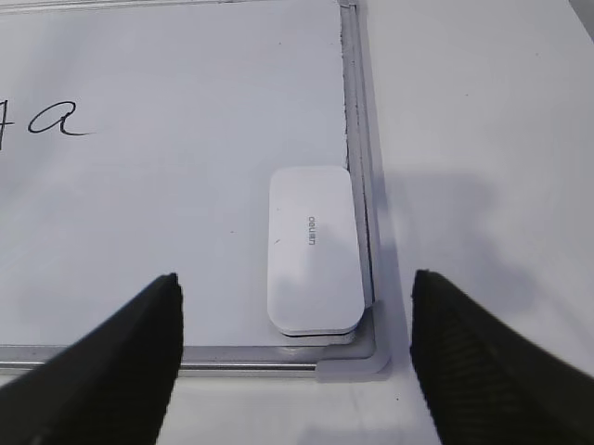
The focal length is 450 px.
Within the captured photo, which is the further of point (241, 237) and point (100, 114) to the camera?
point (100, 114)

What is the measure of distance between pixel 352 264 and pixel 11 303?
24.5 cm

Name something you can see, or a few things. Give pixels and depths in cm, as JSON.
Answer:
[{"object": "white eraser", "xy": [315, 248], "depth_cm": 31.4}]

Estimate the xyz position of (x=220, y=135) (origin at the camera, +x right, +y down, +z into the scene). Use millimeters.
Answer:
(-72, -64, 417)

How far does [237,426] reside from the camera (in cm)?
27.8

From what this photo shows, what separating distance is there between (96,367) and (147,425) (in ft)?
0.090

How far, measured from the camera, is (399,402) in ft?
0.923

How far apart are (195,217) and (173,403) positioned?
0.454 feet

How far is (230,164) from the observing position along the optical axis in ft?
1.296

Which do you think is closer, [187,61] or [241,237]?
[241,237]

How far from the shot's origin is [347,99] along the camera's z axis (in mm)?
436

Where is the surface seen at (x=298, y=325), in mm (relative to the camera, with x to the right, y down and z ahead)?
(0, 74, 281)

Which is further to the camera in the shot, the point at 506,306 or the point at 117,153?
the point at 117,153

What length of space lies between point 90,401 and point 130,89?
44.2cm

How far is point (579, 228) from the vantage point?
34.5cm

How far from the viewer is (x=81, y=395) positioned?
0.068m

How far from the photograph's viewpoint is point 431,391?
0.351ft

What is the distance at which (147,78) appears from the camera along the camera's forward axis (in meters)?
0.470
